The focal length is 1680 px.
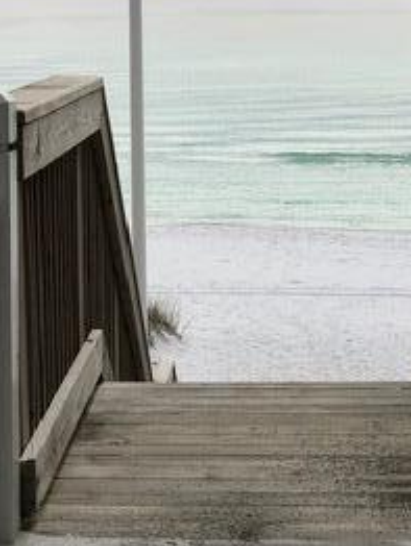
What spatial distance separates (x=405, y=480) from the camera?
5.21 metres

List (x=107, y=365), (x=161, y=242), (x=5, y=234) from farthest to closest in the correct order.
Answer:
1. (x=161, y=242)
2. (x=107, y=365)
3. (x=5, y=234)

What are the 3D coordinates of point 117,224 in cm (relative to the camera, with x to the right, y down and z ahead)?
(-38, -21, 727)

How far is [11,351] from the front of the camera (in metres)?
4.58

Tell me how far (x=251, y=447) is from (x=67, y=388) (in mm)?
640

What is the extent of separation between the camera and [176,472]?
17.5 feet

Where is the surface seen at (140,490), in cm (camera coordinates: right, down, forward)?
(-19, 66, 512)

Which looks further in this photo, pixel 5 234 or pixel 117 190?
pixel 117 190

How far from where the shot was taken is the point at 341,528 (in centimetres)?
472

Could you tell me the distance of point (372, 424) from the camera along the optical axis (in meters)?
5.93

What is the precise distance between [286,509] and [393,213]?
1135 inches

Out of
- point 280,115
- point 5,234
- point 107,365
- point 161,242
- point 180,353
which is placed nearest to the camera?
point 5,234

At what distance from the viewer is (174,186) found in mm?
38738

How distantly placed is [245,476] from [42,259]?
0.93 metres

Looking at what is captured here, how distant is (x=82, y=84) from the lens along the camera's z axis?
19.8 ft

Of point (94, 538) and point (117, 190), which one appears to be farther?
point (117, 190)

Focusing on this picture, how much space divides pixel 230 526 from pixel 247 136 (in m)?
46.3

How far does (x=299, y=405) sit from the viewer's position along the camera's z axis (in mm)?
6209

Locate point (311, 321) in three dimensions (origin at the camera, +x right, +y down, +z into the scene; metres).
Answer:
(1.14, 0.53, 18.09)

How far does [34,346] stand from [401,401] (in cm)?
165

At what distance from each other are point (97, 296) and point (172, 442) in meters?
1.40

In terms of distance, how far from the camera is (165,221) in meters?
31.4

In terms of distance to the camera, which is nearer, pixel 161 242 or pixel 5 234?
pixel 5 234
